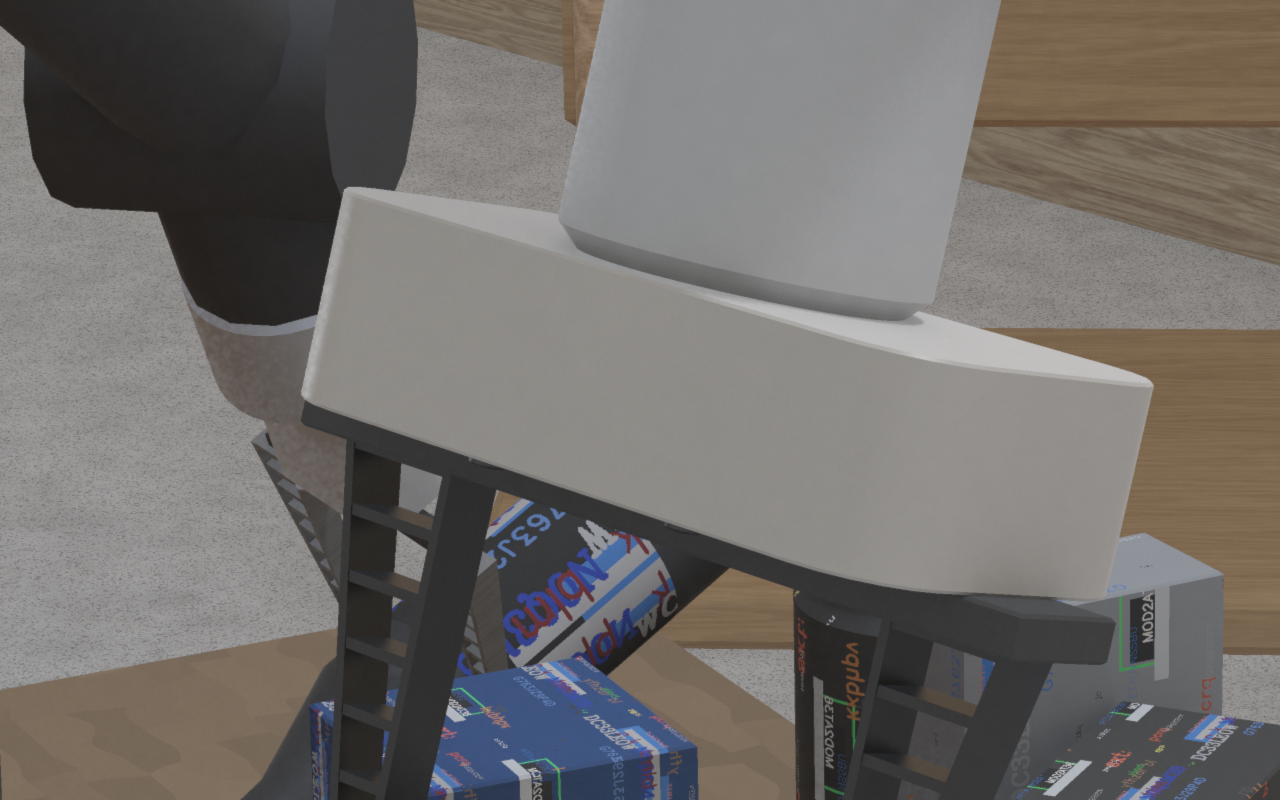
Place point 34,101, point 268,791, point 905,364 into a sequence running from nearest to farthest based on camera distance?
point 905,364
point 34,101
point 268,791

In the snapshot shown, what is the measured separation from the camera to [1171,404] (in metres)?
2.677

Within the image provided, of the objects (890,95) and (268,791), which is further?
(268,791)

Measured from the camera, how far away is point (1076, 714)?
1.476 meters

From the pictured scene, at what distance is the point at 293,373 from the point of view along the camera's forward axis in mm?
1512

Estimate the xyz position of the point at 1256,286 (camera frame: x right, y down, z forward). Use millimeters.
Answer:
(518, -95, 4477)

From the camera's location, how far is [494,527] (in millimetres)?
1669

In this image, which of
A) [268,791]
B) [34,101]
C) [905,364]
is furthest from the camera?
[268,791]

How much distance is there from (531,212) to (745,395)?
0.287ft

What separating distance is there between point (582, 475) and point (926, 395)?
50 mm

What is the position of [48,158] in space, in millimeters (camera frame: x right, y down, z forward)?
(-161, -66, 1454)

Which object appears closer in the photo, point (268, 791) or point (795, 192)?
point (795, 192)

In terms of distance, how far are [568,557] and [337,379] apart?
96.5 centimetres

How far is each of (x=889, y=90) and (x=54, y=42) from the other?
70.5 cm

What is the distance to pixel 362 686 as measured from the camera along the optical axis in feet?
2.367

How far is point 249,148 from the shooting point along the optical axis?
1.435 m

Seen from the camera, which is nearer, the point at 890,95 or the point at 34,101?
the point at 890,95

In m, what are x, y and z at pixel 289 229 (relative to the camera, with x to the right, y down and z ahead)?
(-0.097, -0.047, 1.475)

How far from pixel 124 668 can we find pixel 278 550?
1.948m

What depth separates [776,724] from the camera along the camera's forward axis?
1876 millimetres

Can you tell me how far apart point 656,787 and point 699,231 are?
0.649 meters

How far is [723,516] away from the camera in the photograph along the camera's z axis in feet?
2.120

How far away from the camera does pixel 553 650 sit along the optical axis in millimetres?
1646
